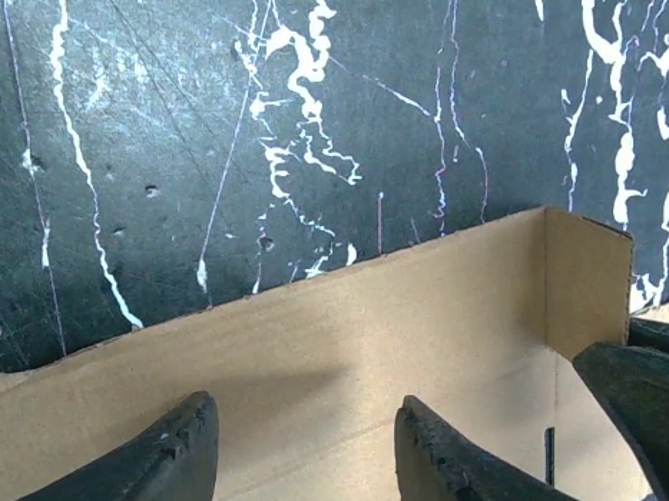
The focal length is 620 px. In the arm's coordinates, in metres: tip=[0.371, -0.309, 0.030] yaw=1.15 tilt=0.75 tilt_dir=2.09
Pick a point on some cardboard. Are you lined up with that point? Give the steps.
Cardboard: pixel (447, 322)
Going straight down, the gripper lands at: (281, 389)
Gap right in the image ≈ 0.052 m
Gap up in the image ≈ 0.012 m
Image right, in the arm's axes = (cos(yaw), sin(yaw)) = (cos(1.15), sin(1.15)) = (0.408, 0.913)
Image up, in the arm's axes = (-sin(yaw), cos(yaw)) = (-0.913, 0.408)
Move = gap right * image right + gap up * image up = 0.052 * (0.408, 0.913) + 0.012 * (-0.913, 0.408) = (0.010, 0.052) m
Target = tip + move = (0.371, -0.309) + (0.010, 0.052) = (0.381, -0.257) m
Length of the move = sqrt(0.010^2 + 0.052^2) = 0.053 m
Lined up (within 0.02 m)? 0.053 >= 0.02, so no
